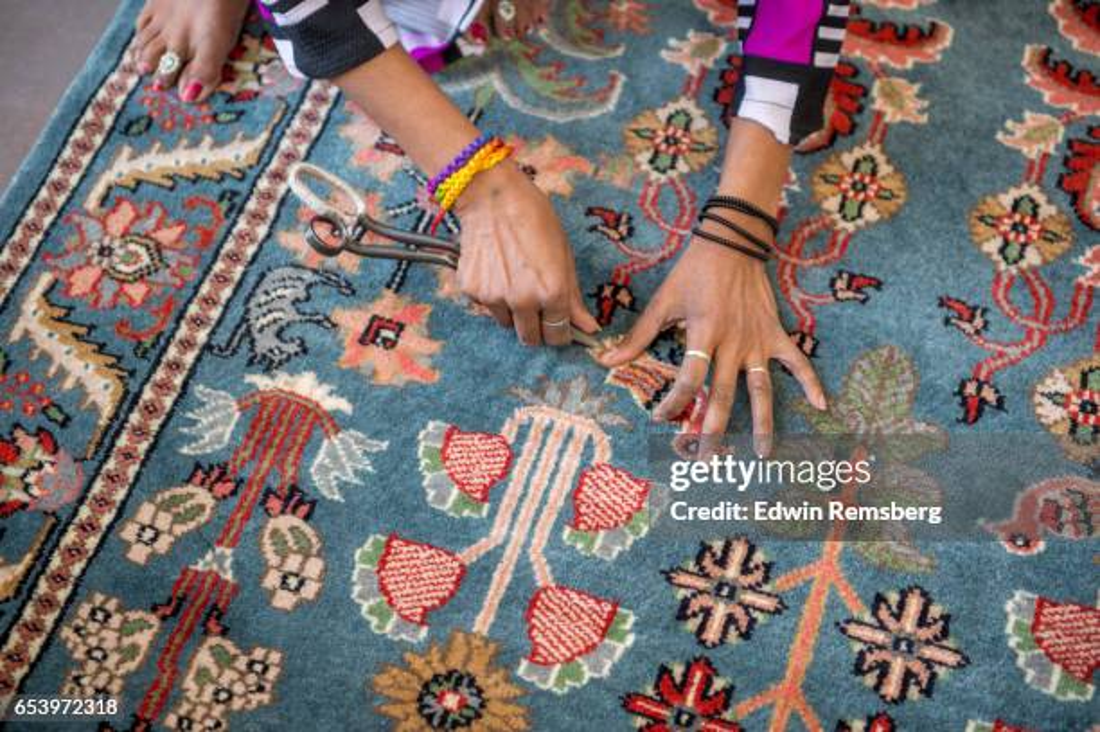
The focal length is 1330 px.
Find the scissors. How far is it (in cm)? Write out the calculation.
Location: (358, 223)
Edges: (290, 187), (603, 346)
Size in pixels = √((603 - 290)² + (346 - 187)²) = 351 px
Actual size ≈ 23.0 cm
Distance from the camera = focal length · actual size / size in pixels = 1330 · 23.0 / 351 = 87.2 cm
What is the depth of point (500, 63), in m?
0.991
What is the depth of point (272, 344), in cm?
89.7
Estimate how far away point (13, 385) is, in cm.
89.1
